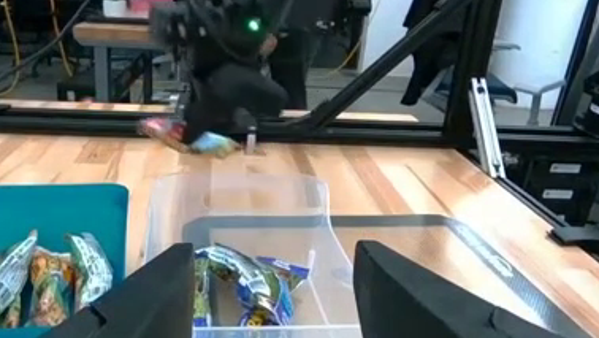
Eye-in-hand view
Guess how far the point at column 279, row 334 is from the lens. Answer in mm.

250

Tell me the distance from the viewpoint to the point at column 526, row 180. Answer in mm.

839

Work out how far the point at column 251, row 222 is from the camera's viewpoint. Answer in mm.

521

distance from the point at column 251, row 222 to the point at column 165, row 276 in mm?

440

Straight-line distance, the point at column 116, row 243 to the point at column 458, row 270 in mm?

301

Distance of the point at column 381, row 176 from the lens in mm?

671

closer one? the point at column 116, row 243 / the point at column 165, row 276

point at column 165, row 276

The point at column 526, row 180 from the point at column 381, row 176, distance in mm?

296

